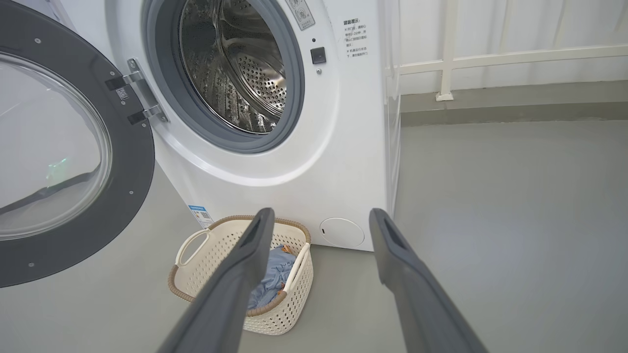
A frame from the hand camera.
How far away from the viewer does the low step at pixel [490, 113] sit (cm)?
98.4
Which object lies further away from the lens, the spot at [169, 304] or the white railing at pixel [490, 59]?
white railing at pixel [490, 59]
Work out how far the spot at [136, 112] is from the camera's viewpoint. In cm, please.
49.3
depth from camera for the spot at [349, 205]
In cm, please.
51.0
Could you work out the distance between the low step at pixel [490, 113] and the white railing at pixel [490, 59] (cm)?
21.6
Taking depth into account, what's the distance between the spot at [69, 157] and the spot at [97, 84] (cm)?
14.2
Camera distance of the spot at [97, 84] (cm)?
42.9
